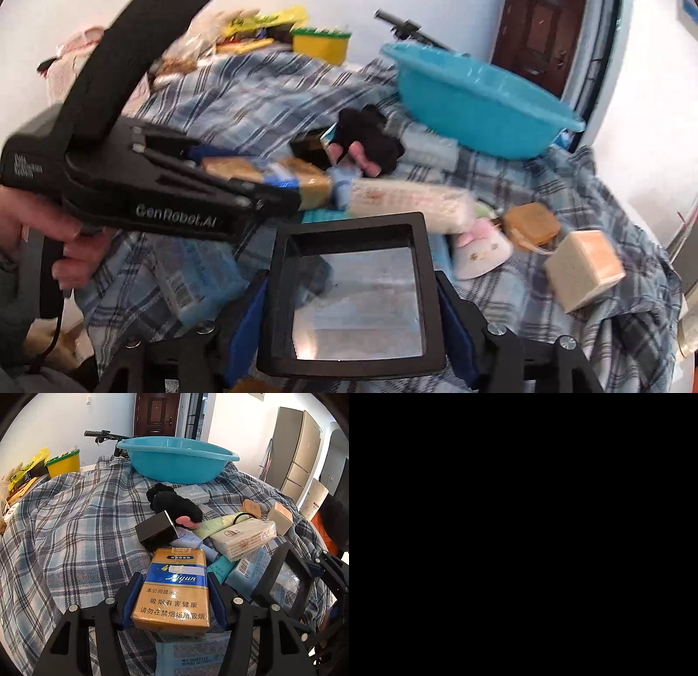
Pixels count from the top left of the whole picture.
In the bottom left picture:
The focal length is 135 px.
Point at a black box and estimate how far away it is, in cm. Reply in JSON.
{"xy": [156, 530], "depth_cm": 14.1}
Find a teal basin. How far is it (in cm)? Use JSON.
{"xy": [179, 460], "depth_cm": 23.1}
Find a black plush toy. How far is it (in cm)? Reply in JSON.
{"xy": [174, 504], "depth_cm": 16.1}
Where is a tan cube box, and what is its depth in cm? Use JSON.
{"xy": [281, 519], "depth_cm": 20.2}
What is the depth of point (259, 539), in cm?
12.8
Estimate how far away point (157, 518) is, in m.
0.15
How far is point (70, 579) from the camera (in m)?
0.10
